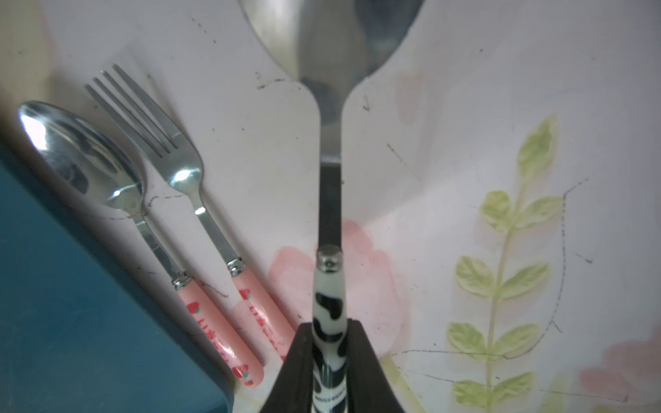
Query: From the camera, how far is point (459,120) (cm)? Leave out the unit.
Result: 10.7
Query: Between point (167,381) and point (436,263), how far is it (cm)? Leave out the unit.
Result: 19.4
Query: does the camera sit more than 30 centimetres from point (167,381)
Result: No.
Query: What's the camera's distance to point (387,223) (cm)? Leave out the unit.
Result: 12.3
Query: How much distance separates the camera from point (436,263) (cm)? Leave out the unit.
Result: 13.0
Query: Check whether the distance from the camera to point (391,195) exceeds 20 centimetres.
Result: No.
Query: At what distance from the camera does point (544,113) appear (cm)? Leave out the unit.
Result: 10.6
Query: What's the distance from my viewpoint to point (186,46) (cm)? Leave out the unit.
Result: 10.0
